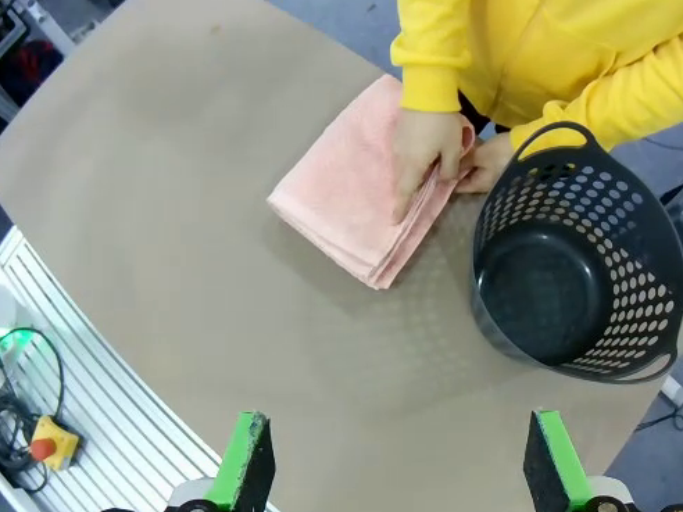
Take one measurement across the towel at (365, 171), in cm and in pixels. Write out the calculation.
Real size ≈ 19.7 cm
Edge pixels: (322, 134), (429, 227)
Size in the image = √((429 − 322)² + (227 − 134)²) = 142 px
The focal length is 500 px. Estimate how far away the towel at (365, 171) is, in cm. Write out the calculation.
Depth = focal length × real size / size in the image = 500 × 19.7 / 142 = 69.4 cm
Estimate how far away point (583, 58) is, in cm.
55.5
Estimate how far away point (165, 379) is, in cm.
67.3
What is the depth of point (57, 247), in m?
0.715
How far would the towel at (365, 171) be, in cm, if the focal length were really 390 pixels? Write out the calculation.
Depth = focal length × real size / size in the image = 390 × 19.7 / 142 = 54.1 cm
